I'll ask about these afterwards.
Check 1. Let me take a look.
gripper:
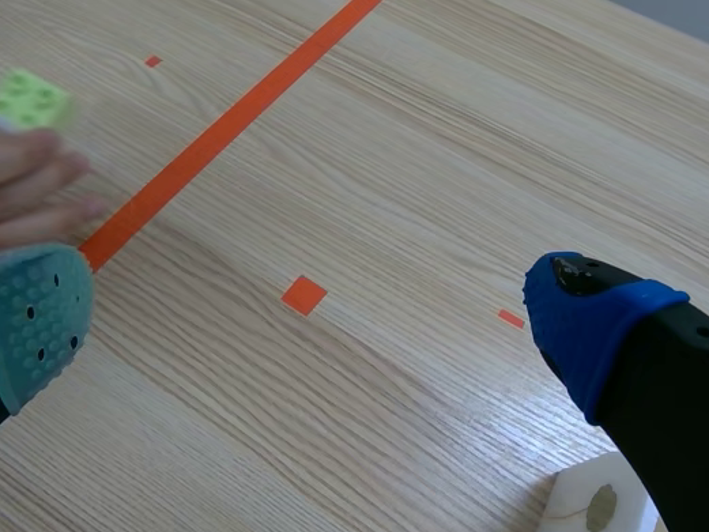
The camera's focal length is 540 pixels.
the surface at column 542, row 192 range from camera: 355 mm
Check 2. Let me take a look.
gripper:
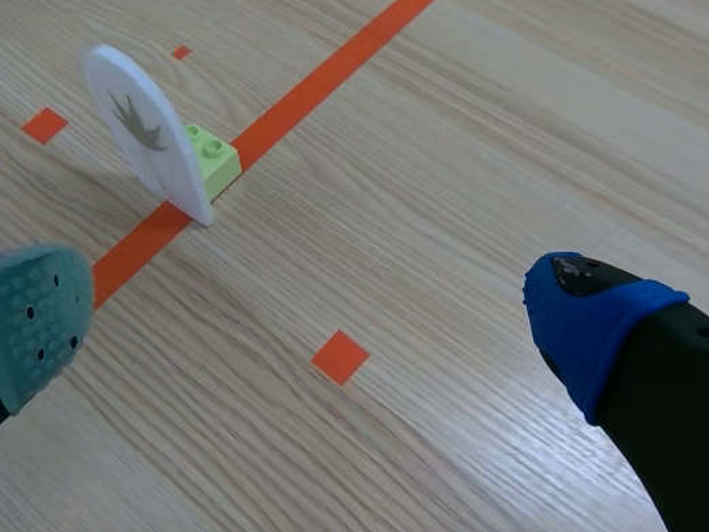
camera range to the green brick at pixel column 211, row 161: 268 mm
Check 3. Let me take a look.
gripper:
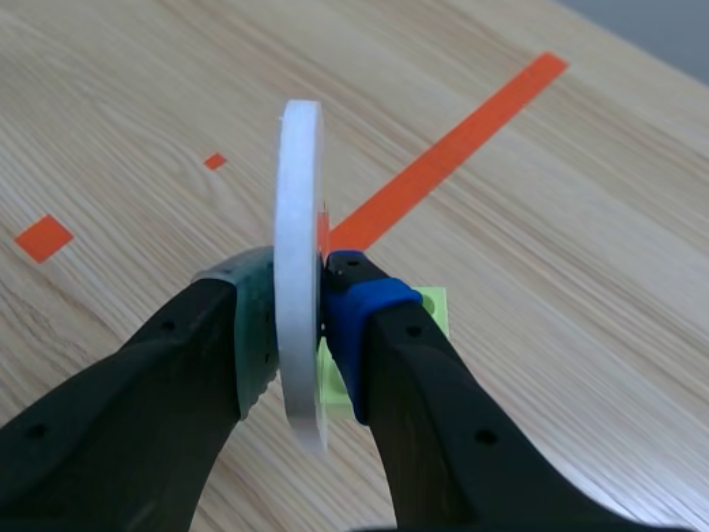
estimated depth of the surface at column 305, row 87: 323 mm
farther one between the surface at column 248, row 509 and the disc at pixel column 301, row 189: the surface at column 248, row 509
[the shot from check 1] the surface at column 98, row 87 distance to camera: 366 mm
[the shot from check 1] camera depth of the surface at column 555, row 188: 358 mm
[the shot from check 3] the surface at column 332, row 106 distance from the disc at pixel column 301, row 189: 235 mm
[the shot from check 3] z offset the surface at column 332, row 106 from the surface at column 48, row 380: 101 mm
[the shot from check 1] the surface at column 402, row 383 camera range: 287 mm
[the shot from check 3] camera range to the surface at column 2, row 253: 243 mm
